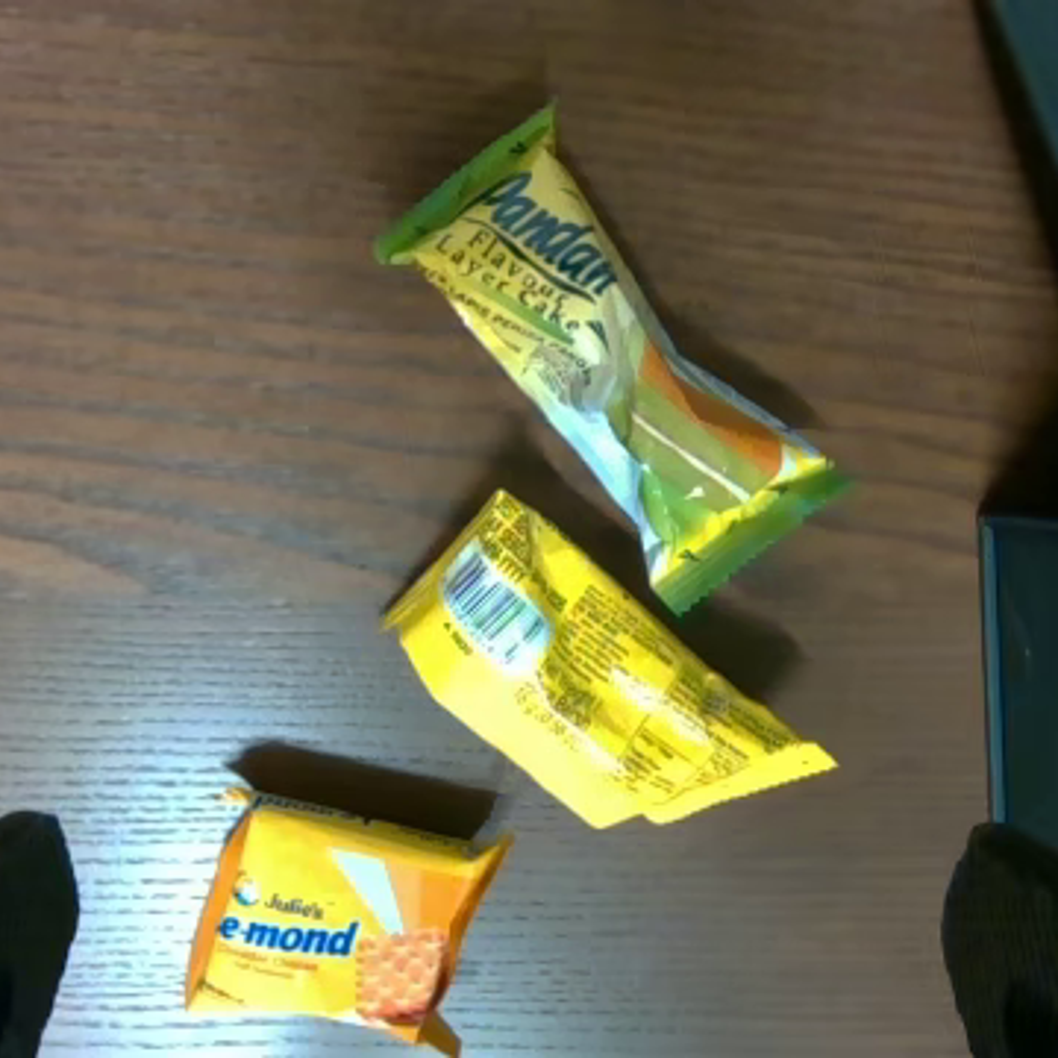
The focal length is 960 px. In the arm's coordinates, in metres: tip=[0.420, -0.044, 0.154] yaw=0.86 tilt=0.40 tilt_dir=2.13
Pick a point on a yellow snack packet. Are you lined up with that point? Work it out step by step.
Yellow snack packet: pixel (551, 662)
Spot straight below the gripper: (428, 627)
Offset right in the image: about 0.029 m
Offset up in the image: about -0.007 m
Image right, in the arm's axes = (cos(yaw), sin(yaw)) = (cos(0.86), sin(0.86)) = (0.652, 0.758)
Image up, in the arm's axes = (-sin(yaw), cos(yaw)) = (-0.758, 0.652)
Move = offset right * image right + offset up * image up = 0.029 * (0.652, 0.758) + (-0.007) * (-0.758, 0.652) = (0.024, 0.017) m
Goal = tip + move = (0.420, -0.044) + (0.024, 0.017) = (0.444, -0.027) m
Length of the move = sqrt(0.024^2 + 0.017^2) = 0.029 m
Lined up (within 0.02 m)? 0.029 >= 0.02, so no
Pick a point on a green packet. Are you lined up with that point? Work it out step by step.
Green packet: pixel (715, 480)
Spot straight below the gripper: (428, 627)
Offset right in the image: about 0.067 m
Offset up in the image: about 0.036 m
Image right, in the arm's axes = (cos(yaw), sin(yaw)) = (cos(0.86), sin(0.86)) = (0.652, 0.758)
Image up, in the arm's axes = (-sin(yaw), cos(yaw)) = (-0.758, 0.652)
Move = offset right * image right + offset up * image up = 0.067 * (0.652, 0.758) + 0.036 * (-0.758, 0.652) = (0.016, 0.074) m
Goal = tip + move = (0.420, -0.044) + (0.016, 0.074) = (0.436, 0.030) m
Length of the move = sqrt(0.016^2 + 0.074^2) = 0.076 m
Lined up (within 0.02 m)? 0.076 >= 0.02, so no
